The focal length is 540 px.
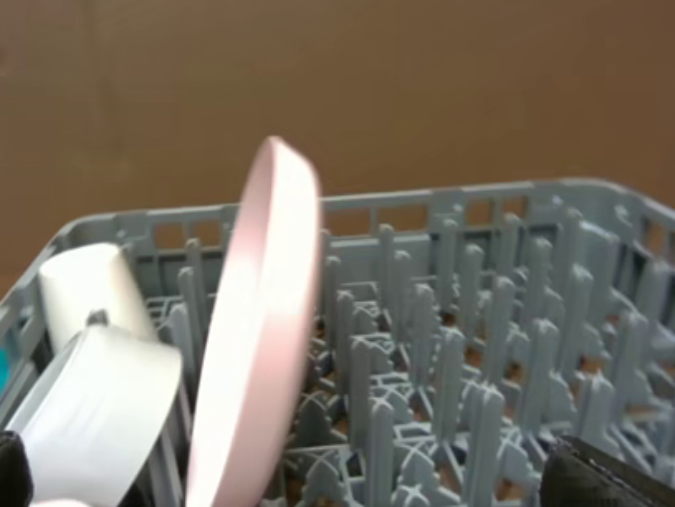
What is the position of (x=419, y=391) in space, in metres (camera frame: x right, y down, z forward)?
(0.055, 0.095, 0.373)

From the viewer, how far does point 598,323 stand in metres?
0.45

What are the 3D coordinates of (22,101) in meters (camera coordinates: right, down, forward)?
(-0.325, -0.157, 0.524)

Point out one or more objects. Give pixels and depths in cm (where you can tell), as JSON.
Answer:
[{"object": "rack", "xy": [619, 219], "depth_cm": 47.9}, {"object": "pink plate", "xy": [252, 325]}]

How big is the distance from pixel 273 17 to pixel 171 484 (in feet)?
1.44

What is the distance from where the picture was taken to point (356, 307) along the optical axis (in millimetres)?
447

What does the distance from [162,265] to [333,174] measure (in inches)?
8.53

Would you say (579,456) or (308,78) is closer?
(579,456)

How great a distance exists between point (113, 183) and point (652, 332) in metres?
0.52

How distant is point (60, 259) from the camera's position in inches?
14.01

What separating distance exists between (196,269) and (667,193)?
1.779 feet

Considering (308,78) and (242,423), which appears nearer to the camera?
(242,423)

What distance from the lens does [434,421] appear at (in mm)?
336

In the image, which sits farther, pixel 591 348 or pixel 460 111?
pixel 460 111

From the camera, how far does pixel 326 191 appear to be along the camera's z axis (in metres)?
0.60

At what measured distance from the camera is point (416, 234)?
498 millimetres

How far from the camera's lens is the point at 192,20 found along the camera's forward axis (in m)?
0.51

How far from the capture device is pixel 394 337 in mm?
428
